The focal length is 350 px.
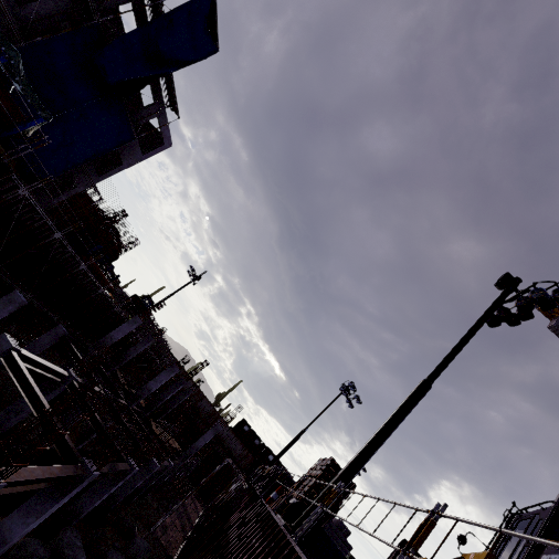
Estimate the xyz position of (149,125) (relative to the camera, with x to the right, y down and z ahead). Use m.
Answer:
(-11.89, -14.06, 32.54)

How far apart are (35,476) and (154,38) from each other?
78.2ft

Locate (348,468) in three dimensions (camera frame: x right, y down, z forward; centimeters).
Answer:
(184, 507, 938)

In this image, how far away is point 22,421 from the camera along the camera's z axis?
60.2 feet

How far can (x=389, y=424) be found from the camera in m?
10.00

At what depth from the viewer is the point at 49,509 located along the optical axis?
972cm

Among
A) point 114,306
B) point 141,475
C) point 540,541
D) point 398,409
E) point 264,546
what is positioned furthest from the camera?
point 114,306

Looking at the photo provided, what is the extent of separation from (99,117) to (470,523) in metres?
27.5

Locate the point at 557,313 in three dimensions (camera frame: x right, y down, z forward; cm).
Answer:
(4057, 499, 5161)

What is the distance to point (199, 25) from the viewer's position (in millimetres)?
23275

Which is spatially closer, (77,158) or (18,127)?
(18,127)

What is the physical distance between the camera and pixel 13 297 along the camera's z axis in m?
17.3

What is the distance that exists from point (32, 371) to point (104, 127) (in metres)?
16.2

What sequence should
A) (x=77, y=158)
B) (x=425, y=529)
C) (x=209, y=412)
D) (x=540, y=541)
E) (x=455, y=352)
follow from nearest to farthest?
1. (x=540, y=541)
2. (x=425, y=529)
3. (x=455, y=352)
4. (x=77, y=158)
5. (x=209, y=412)

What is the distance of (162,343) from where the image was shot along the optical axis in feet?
173

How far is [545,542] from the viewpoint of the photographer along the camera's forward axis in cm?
237

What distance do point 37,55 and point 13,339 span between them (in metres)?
15.7

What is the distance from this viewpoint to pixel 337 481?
30.3ft

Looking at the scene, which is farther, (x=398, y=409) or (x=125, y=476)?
(x=125, y=476)

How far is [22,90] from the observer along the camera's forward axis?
9.78m

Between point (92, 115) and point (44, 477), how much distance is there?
2221cm

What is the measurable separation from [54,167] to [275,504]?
24168 mm
